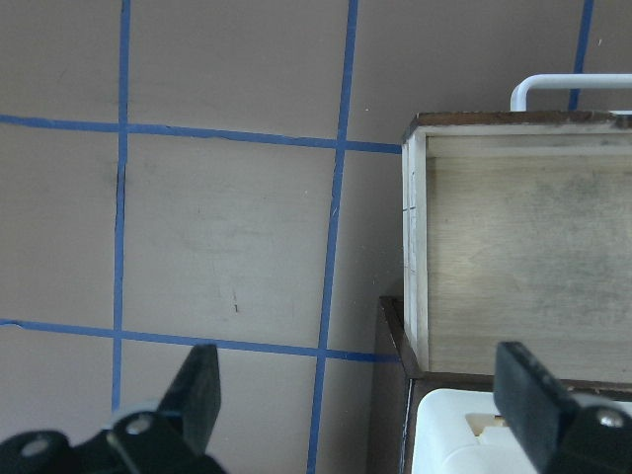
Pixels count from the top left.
(1) Vertically, in the gripper's view, how far is the white bar handle from the jaws' center line in centimetres?
Solution: up 11.4 cm
(2) would 10 cm of forward travel leave the gripper short of the white bar handle
(yes/no)
Solution: yes
(3) Should the end effector go left or right so it's aligned with the white bar handle?
Solution: right
